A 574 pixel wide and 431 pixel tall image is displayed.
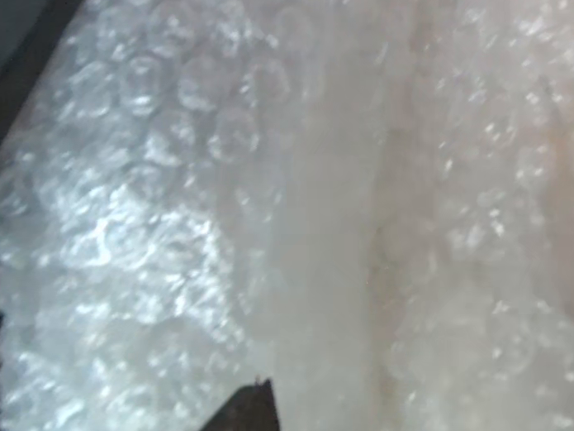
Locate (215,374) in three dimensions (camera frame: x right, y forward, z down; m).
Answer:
(-0.011, 0.123, 0.027)

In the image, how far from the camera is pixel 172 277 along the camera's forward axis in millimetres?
122

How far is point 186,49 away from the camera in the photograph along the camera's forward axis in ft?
0.375

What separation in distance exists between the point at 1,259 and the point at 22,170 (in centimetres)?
1.6

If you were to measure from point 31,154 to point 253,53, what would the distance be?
0.044 meters

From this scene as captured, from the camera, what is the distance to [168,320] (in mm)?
123

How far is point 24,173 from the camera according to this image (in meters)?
0.126

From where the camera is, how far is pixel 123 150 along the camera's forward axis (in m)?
0.119

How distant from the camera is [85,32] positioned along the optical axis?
117 millimetres

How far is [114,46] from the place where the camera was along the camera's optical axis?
116 millimetres

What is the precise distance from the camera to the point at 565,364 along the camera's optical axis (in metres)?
0.108

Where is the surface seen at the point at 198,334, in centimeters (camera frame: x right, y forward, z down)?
(-1.5, 12.3, 2.0)

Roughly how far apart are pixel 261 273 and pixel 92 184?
1.36 inches

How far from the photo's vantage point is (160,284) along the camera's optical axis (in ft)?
0.401

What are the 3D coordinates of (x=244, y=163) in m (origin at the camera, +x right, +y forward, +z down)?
(-0.007, 0.119, -0.010)
